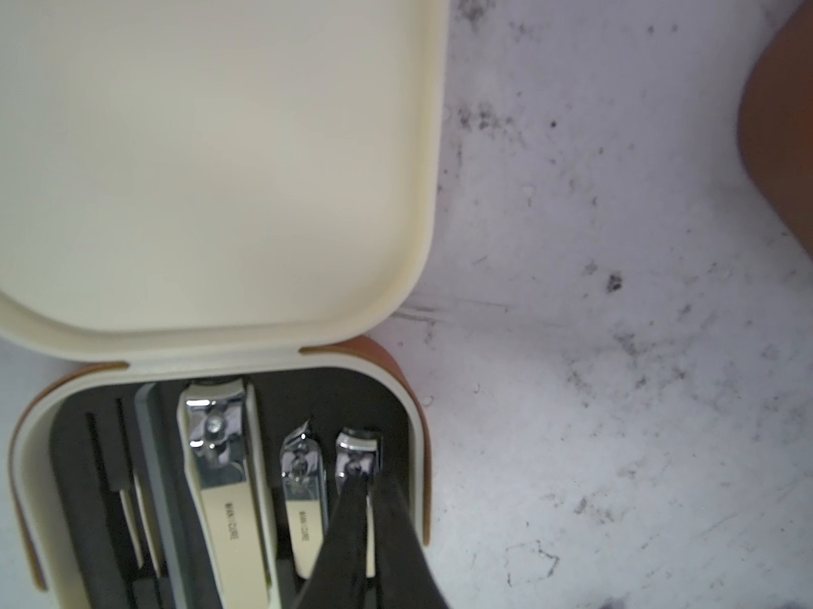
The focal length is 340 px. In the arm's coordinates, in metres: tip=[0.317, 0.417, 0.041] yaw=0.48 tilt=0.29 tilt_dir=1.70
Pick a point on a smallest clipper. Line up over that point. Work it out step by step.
Smallest clipper: at (358, 448)
Spot straight below the gripper: (368, 481)
Offset right in the image ≈ -0.003 m
Offset up in the image ≈ 0.009 m
Image right, in the arm's axes = (cos(yaw), sin(yaw)) = (cos(0.48), sin(0.48)) = (0.887, 0.462)
Image up, in the arm's axes = (-sin(yaw), cos(yaw)) = (-0.462, 0.887)
Move = offset right × image right + offset up × image up = -0.003 × (0.887, 0.462) + 0.009 × (-0.462, 0.887) = (-0.007, 0.007) m
Goal = tip + move = (0.317, 0.417) + (-0.007, 0.007) = (0.310, 0.424) m
Distance to move = √((-0.007)² + 0.007²) = 0.010 m
Already lined up (within 0.02 m)? 0.010 < 0.02, so yes
